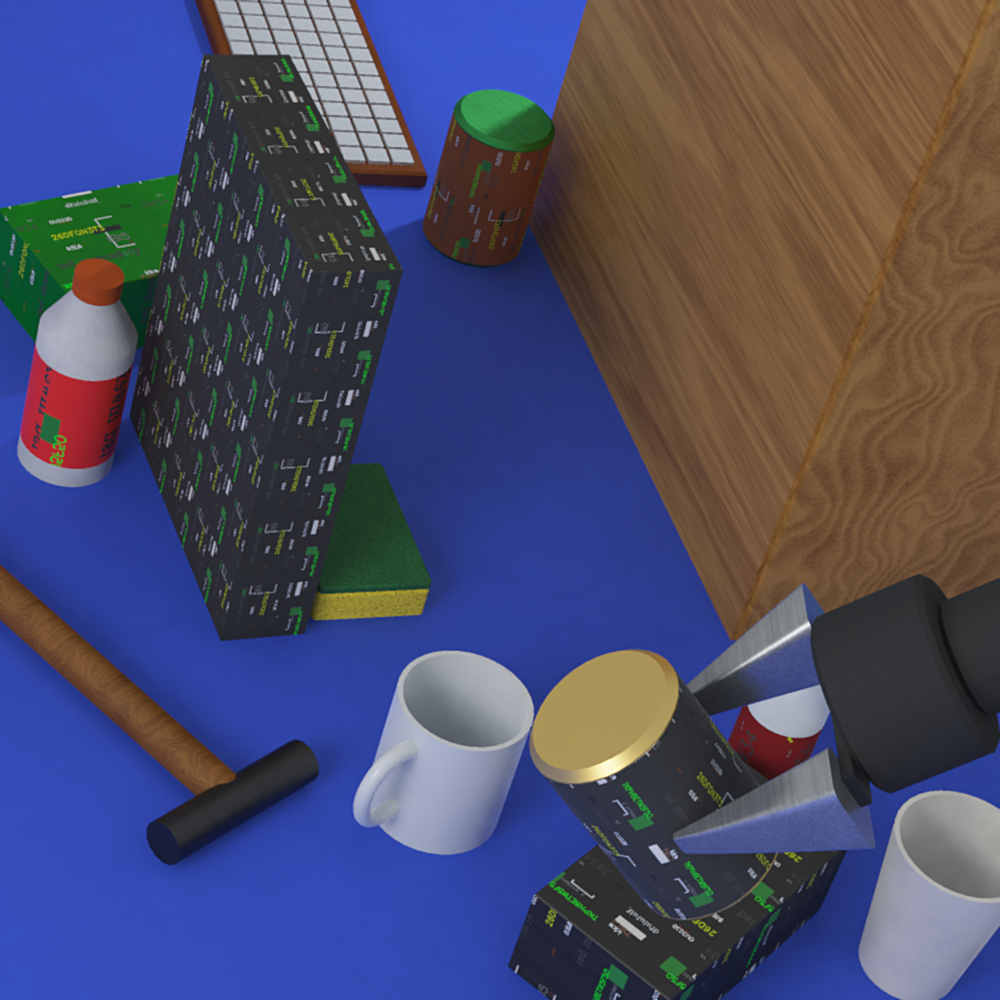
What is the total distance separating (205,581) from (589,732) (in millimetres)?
560

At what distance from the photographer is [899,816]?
1.647m

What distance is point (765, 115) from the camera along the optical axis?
1824mm

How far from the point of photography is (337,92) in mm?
2227

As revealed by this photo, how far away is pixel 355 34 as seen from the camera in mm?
2298

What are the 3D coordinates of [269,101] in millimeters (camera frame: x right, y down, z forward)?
(-134, -232, 1710)

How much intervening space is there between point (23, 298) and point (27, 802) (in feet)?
1.412

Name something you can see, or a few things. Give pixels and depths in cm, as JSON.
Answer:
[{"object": "cup", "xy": [925, 915], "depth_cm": 162.9}, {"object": "box", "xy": [261, 343], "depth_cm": 167.3}]

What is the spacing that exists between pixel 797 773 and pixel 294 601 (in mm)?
581

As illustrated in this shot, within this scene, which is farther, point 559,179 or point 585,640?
point 559,179

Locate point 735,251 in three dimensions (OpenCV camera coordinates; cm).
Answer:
(14.9, -15.8, 186.6)

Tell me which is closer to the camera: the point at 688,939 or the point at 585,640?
the point at 688,939

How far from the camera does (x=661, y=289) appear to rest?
1970mm

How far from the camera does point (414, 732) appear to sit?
163.5cm

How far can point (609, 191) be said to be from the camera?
6.715ft

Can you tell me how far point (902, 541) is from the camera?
1.860m

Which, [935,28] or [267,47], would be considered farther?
[267,47]

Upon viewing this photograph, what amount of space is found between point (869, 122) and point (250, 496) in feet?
1.374
